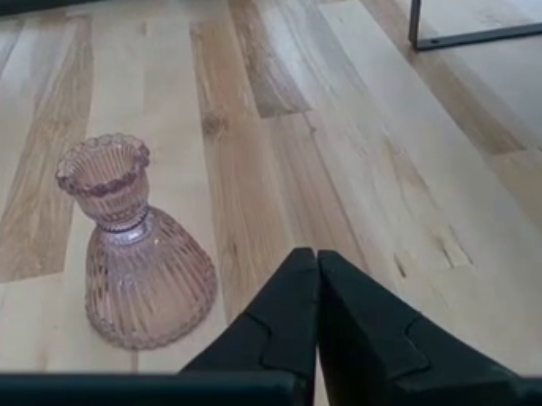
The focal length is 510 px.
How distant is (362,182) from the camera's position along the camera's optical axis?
31.6 cm

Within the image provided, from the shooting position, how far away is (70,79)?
1.445ft

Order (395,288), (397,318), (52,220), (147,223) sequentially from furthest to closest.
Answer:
(52,220)
(395,288)
(147,223)
(397,318)

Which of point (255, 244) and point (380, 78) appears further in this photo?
point (380, 78)

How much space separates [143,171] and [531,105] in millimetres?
285

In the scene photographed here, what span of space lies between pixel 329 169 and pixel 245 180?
0.054 meters

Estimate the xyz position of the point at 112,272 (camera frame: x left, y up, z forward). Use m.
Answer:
(0.073, -0.032, 0.238)

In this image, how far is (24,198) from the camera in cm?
33.3

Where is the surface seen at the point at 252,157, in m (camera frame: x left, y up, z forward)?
(0.013, 0.031, 0.344)

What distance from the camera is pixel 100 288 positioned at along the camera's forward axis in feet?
0.810

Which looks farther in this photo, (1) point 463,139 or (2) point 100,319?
(1) point 463,139

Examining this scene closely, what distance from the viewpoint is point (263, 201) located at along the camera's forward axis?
31.2cm

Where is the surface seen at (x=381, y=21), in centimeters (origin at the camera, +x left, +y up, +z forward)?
(-10.2, 16.8, 46.9)

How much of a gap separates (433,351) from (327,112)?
32.1 centimetres

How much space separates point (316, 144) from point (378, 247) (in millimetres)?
97

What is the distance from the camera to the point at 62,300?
27.0 centimetres

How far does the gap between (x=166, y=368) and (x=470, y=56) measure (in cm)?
33.5

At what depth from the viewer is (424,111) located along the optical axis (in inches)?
14.32

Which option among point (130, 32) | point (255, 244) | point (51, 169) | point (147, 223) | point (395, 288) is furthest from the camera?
point (130, 32)

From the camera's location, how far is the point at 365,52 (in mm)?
431

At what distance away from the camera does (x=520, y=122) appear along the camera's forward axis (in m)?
0.345

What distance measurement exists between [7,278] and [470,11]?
438 mm

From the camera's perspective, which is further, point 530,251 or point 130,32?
point 130,32
